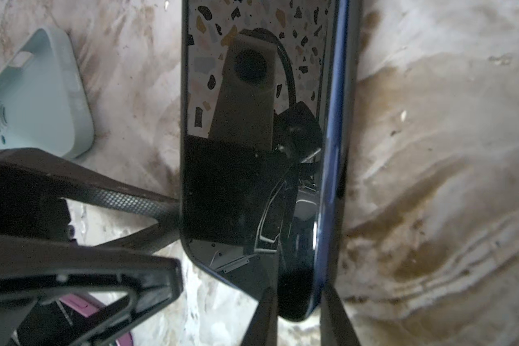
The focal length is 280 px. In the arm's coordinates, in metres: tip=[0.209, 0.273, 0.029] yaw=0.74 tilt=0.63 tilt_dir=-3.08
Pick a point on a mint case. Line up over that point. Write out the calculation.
Mint case: at (35, 100)
Where the gripper would land: (299, 299)
Gap right in the image ≈ -0.216 m
Gap up in the image ≈ 0.070 m
Image right, in the arm's axes = (cos(yaw), sin(yaw)) = (cos(0.74), sin(0.74)) = (0.738, 0.674)
Image up, in the arm's axes = (-sin(yaw), cos(yaw)) = (-0.674, 0.738)
Move = gap right · image right + gap up · image up = -0.216 · (0.738, 0.674) + 0.070 · (-0.674, 0.738) = (-0.207, -0.094) m
Goal = tip + move = (0.209, 0.273) + (-0.207, -0.094) = (0.002, 0.179) m
Length of the move = √((-0.207)² + (-0.094)²) = 0.227 m
Lined up before moving (within 0.02 m)? 0.227 ≥ 0.02, so no
